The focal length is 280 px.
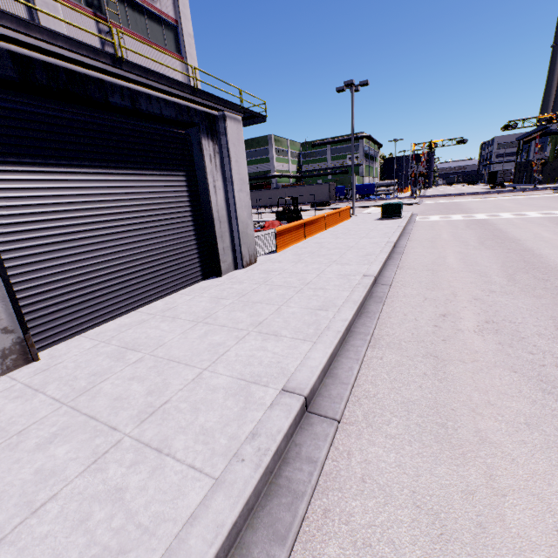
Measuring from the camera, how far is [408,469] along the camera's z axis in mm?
2662

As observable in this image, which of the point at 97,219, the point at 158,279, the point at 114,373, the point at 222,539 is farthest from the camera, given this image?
the point at 158,279

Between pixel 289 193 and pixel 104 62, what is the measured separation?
36971 mm

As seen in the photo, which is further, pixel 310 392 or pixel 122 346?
pixel 122 346

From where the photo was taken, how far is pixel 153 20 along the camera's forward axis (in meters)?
15.2

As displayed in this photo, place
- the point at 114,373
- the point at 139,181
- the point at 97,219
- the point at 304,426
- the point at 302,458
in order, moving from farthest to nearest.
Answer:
the point at 139,181
the point at 97,219
the point at 114,373
the point at 304,426
the point at 302,458

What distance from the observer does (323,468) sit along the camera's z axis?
9.00 ft

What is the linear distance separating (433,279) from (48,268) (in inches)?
351

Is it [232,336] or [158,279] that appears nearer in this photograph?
[232,336]

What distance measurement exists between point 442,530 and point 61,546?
9.47 ft

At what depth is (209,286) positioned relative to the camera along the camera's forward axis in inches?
316

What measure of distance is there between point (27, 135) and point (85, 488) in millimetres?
5450

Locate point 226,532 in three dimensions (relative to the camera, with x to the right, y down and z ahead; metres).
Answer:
(-0.39, 1.86, 2.05)

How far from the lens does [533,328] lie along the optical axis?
16.0 feet

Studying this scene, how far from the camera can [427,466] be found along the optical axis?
2672 mm

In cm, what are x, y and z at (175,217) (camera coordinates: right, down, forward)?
(-281, -167, 758)

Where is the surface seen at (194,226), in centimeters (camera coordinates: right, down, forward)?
(-248, -155, 822)

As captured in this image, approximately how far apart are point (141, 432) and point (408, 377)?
11.3ft

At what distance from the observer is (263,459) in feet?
8.46

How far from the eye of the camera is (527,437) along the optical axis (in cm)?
288

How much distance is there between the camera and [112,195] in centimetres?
602

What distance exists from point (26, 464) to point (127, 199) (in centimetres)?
519

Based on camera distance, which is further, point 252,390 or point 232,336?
point 232,336
